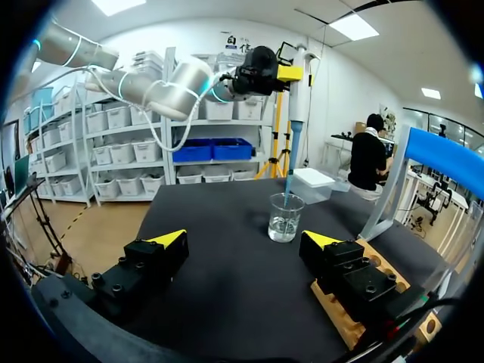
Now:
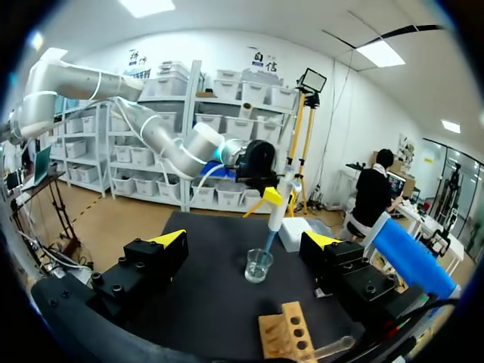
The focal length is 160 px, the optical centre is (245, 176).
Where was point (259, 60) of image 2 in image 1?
[233, 43]
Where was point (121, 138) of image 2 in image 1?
[99, 139]
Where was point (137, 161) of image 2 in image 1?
[117, 160]
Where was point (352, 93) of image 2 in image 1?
[328, 68]
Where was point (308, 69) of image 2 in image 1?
[283, 43]
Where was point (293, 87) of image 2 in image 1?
hidden
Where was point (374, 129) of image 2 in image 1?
[354, 101]
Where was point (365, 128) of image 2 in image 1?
[345, 101]
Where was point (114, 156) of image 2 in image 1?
[94, 161]
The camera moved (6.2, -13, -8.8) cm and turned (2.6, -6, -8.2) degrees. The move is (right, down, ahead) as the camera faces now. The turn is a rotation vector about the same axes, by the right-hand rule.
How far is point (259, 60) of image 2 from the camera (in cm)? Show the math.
In image 1: (233, 43)
Lens distortion: too large to triangulate
Depth by eye ≈ 183.8 cm
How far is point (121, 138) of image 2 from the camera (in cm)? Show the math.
In image 1: (99, 139)
Lens distortion: too large to triangulate
Depth by eye ≈ 190.2 cm
